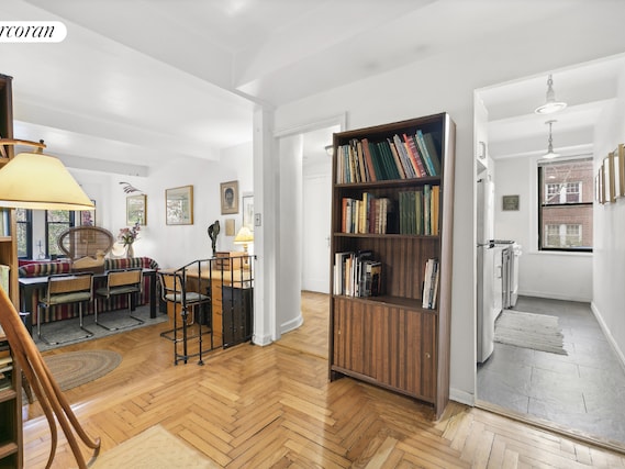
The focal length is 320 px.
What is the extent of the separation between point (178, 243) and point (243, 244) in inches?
106

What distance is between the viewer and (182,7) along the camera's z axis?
218 cm

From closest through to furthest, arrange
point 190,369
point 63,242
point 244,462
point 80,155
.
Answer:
point 244,462 < point 190,369 < point 80,155 < point 63,242

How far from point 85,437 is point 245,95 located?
287 centimetres

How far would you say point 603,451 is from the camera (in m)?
1.84

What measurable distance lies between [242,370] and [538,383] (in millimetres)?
2434

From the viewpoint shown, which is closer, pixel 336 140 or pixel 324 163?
pixel 336 140

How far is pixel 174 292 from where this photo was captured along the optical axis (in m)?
3.26

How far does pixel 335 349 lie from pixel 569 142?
516cm

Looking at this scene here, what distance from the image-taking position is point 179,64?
8.06 feet

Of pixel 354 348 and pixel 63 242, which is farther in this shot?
pixel 63 242

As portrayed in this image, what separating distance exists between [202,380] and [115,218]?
677 centimetres

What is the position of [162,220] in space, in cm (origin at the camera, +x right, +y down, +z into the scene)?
(-320, -30, 653)

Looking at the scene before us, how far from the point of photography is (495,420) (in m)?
2.12

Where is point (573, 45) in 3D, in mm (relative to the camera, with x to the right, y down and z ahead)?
(1550, -1124, 1950)

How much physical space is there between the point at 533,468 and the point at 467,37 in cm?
259

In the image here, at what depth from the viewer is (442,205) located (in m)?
2.07

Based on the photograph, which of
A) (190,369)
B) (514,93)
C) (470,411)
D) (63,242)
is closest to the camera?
(470,411)

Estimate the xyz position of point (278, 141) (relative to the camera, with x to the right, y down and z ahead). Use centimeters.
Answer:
(-39, -104, 348)

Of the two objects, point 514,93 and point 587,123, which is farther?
point 587,123

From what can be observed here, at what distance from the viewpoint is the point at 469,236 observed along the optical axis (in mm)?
2290

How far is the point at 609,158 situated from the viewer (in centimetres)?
339

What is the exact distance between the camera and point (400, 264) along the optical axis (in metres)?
2.54
